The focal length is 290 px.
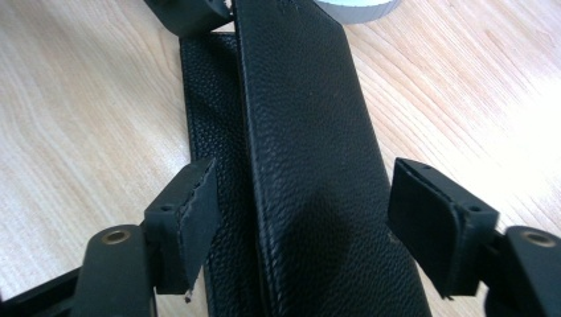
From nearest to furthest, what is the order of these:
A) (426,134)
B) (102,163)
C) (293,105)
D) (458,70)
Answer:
(293,105)
(102,163)
(426,134)
(458,70)

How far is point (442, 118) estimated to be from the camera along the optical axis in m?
0.19

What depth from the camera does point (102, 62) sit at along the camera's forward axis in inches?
5.76

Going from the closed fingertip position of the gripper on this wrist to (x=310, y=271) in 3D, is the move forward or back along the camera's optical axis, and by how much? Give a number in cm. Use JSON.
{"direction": "back", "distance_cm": 2.6}

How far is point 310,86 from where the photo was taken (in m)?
0.12

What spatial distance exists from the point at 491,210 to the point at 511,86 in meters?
0.22

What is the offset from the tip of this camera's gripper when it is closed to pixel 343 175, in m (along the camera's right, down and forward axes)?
(0.015, 0.000, -0.002)

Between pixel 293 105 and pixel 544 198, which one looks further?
pixel 544 198

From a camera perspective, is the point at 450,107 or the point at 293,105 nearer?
the point at 293,105

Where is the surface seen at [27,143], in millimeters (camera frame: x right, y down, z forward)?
(-111, -7, 125)

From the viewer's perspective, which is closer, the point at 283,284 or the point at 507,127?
the point at 283,284

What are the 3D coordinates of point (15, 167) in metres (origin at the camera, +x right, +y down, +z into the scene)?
(-0.112, 0.004, 0.121)

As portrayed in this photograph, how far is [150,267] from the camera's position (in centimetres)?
5.5

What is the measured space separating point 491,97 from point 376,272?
0.19m

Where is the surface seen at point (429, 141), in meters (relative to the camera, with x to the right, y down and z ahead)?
(0.095, -0.010, 0.182)

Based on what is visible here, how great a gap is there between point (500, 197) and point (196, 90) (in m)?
0.20

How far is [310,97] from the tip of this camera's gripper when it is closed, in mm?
32

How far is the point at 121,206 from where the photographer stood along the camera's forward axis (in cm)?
12.6

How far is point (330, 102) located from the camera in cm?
12.7

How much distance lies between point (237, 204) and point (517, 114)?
0.22 m

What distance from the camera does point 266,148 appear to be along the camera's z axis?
99 mm

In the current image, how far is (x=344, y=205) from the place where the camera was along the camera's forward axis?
0.338 ft

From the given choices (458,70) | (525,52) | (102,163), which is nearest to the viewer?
(102,163)

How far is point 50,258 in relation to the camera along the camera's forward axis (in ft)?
0.37

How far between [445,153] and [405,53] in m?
0.08

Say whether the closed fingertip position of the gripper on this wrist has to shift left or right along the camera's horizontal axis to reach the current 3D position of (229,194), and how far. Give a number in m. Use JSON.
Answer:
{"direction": "left", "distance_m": 0.029}

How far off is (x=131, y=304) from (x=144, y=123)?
0.11m
